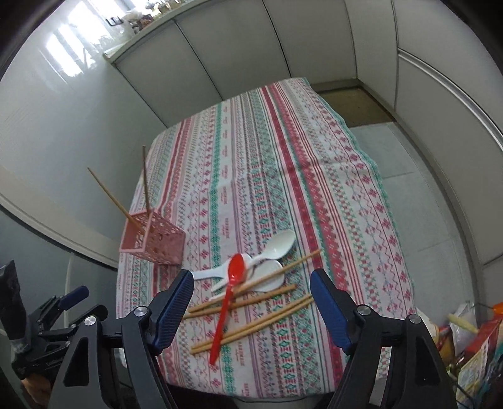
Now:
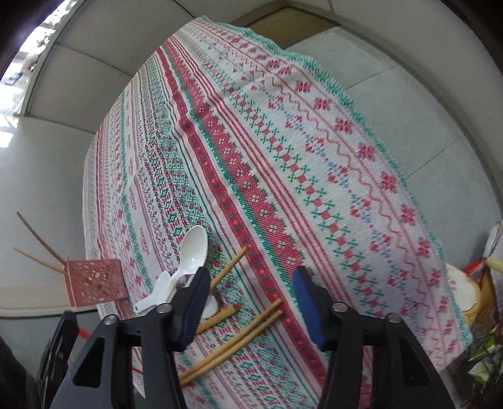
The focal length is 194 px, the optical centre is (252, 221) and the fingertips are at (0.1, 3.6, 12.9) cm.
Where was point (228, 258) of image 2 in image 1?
[299, 256]
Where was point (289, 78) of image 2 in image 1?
[361, 171]
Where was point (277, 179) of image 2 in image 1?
[340, 222]
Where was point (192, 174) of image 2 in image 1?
[288, 200]
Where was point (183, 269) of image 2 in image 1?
[265, 254]
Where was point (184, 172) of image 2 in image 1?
[282, 197]
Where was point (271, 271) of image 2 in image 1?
[324, 269]
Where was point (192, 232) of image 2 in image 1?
[282, 233]
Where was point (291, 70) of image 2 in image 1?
[363, 167]
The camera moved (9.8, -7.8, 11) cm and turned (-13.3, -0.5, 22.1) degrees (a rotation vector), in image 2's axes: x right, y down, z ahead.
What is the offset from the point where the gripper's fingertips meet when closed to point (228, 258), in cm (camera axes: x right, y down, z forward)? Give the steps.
Match in image 1: (299, 256)
Lens distortion: small
Corrected for the turn = (299, 256) rotated by (13.3, 0.5, -22.1) degrees = (302, 191)
Disparity in x = 302 − 228 = 74 px
Pixels from centre = 302 − 252 = 50 px
Depth = (focal length × move right − pixels from centre × move ahead) ÷ disparity = (194 × 9.8 − 50 × 11) ÷ 74 = (1901.2 − 550) ÷ 74 = 1351.2 ÷ 74 = 18.3 cm
Right of the camera = (x − centre x) × depth ÷ focal length = (228 − 252) × 18.3 ÷ 194 = -2.3 cm
Down from the camera = (y − centre y) × depth ÷ focal length = (258 − 221) × 18.3 ÷ 194 = 3.5 cm
Offset = (right, down, depth) − fingertips = (-2.3, 3.5, 18.3) − (0.1, 3.6, 12.9) = (-2.4, -0.1, 5.4) cm
Would closing now pinch that exact spot? no
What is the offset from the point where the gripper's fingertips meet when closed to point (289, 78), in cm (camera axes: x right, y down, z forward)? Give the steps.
Match in image 1: (361, 171)
Lens distortion: too large to triangulate
Depth ≈ 15.0 cm
Right of the camera ≈ 3.6 cm
Down from the camera ≈ -14.1 cm
Offset = (right, down, depth) − fingertips = (3.6, -14.1, 15.0) − (0.1, 3.6, 12.9) = (3.5, -17.7, 2.1) cm
Would closing now pinch that exact spot? no
